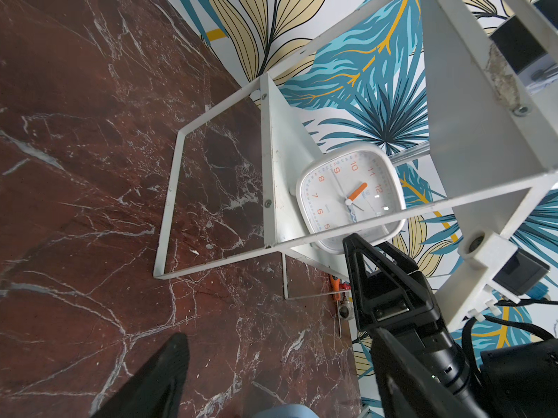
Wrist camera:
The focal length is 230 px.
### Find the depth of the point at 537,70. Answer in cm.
18.4 centimeters

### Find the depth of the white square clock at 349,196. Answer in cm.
22.9 centimeters

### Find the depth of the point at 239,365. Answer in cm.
33.4 centimeters

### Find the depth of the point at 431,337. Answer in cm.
18.4 centimeters

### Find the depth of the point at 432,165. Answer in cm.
83.7 centimeters

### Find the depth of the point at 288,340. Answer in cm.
45.3 centimeters

